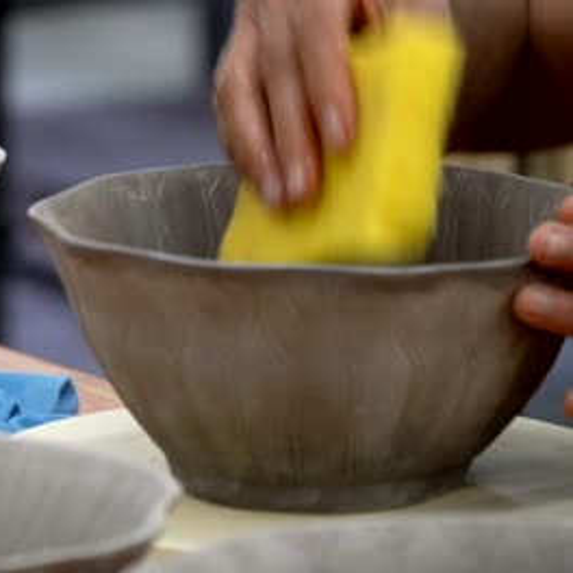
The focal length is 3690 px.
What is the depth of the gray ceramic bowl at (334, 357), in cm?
158.4
